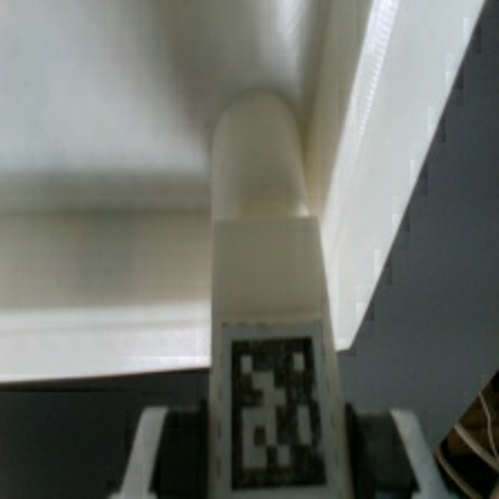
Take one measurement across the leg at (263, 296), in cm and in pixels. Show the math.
Real span ≈ 2.7 cm
Edge pixels: (212, 296), (326, 296)
Apparent span = 326 - 212 = 114 px
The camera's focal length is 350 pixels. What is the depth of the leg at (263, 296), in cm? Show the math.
Distance from the camera = focal length × real span / apparent span = 350 × 2.7 / 114 = 8.3 cm
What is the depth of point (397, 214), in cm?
11.6
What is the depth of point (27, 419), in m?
0.218
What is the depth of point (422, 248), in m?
0.176
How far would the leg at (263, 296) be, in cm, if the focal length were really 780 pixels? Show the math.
Distance from the camera = focal length × real span / apparent span = 780 × 2.7 / 114 = 18.5 cm
